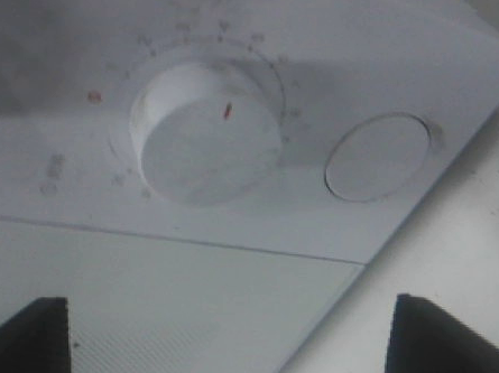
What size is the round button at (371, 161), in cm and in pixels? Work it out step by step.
Real size ≈ 3.5 cm
Opposite edges: (337, 196), (417, 117)
Size in pixels = sqrt((417 - 337)^2 + (196 - 117)^2) = 112 px
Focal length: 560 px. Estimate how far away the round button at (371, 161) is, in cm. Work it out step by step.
Depth = focal length * real size / size in pixels = 560 * 3.5 / 112 = 17.5 cm
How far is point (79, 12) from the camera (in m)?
0.125
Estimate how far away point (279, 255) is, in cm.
19.9
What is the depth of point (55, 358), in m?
0.110
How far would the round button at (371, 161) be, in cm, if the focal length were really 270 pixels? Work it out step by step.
Depth = focal length * real size / size in pixels = 270 * 3.5 / 112 = 8.4 cm
